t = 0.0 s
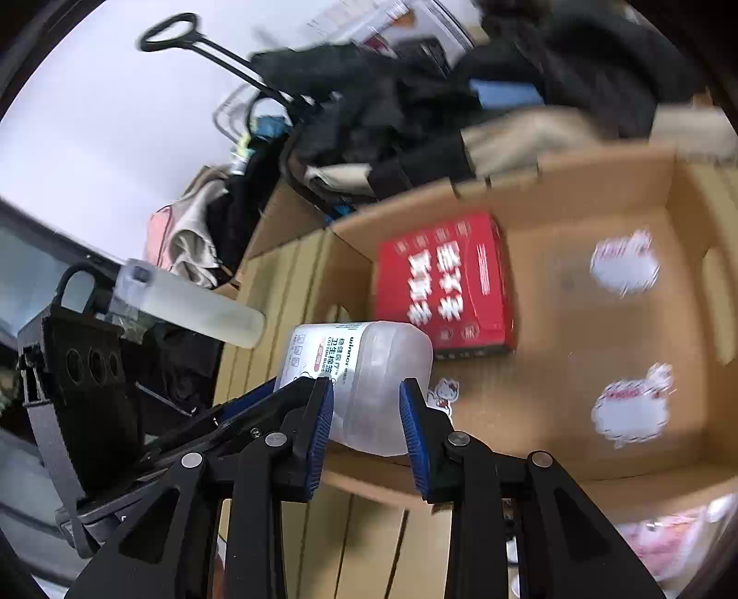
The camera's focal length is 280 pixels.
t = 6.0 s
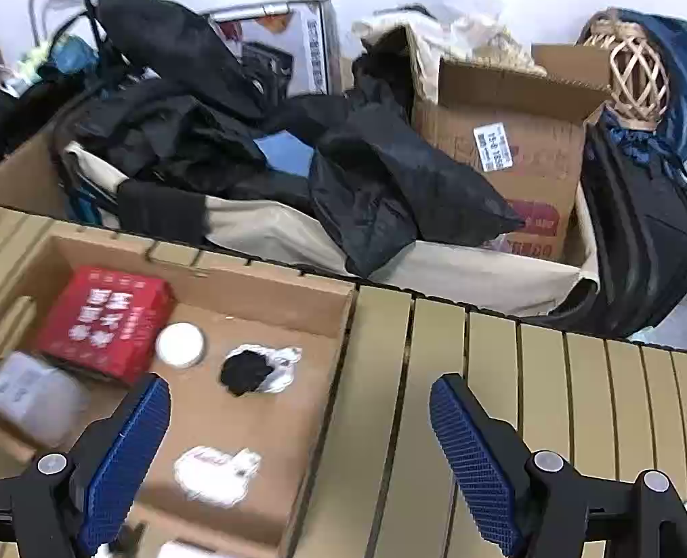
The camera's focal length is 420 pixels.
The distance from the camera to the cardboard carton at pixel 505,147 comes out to 481 millimetres.
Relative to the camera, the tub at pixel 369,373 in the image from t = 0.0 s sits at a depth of 118 millimetres.
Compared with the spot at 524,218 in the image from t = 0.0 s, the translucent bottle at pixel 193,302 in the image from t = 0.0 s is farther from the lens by 135 millimetres.
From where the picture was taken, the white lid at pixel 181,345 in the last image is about 344 millimetres away.
